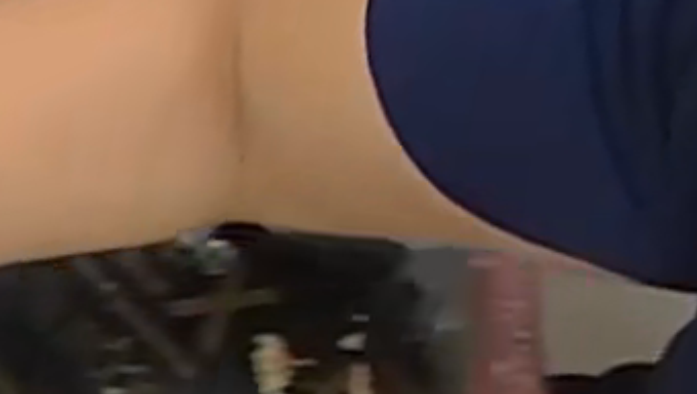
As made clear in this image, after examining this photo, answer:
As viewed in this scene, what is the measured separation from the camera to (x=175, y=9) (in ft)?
1.24

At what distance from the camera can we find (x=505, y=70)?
0.34m

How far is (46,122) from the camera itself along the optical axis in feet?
1.25

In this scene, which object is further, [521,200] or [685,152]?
[521,200]

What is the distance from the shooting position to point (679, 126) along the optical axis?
268 millimetres

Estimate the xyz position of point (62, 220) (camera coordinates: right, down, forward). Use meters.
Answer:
(-0.089, 0.007, 0.402)

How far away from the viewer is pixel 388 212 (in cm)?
41.5

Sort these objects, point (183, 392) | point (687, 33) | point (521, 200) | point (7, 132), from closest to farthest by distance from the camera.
1. point (687, 33)
2. point (521, 200)
3. point (7, 132)
4. point (183, 392)

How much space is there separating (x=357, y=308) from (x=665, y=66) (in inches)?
9.70

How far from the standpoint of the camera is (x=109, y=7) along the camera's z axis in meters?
0.38

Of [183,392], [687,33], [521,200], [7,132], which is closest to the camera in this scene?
[687,33]

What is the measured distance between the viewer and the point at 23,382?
465mm

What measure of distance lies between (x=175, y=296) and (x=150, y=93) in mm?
131

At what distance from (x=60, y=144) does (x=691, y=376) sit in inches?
7.62

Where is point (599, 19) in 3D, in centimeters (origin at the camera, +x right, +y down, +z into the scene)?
(5.4, -3.8, 28.5)

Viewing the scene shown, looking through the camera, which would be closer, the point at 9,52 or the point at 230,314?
the point at 9,52

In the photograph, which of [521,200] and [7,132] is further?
[7,132]

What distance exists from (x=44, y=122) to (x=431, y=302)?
179 mm

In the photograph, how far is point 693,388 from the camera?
0.978 ft

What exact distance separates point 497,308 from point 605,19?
22.7 centimetres

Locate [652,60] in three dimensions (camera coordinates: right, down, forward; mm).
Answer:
(61, -28, 270)

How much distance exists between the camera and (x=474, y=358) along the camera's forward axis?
0.49m

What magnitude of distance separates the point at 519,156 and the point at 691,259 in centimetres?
7.0
